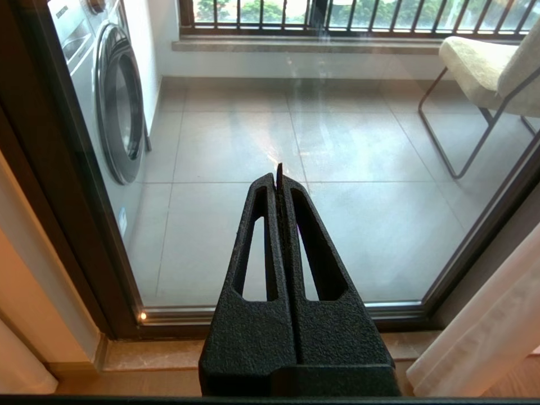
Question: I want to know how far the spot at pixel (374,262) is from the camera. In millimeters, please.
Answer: 955mm

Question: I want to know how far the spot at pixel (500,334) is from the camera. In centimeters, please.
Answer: 76.9cm

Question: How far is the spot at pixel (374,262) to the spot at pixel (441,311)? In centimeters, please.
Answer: 29.5cm

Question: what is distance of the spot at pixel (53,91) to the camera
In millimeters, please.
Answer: 500mm

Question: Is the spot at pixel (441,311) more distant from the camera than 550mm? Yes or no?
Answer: yes

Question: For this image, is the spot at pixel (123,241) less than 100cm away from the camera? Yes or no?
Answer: yes

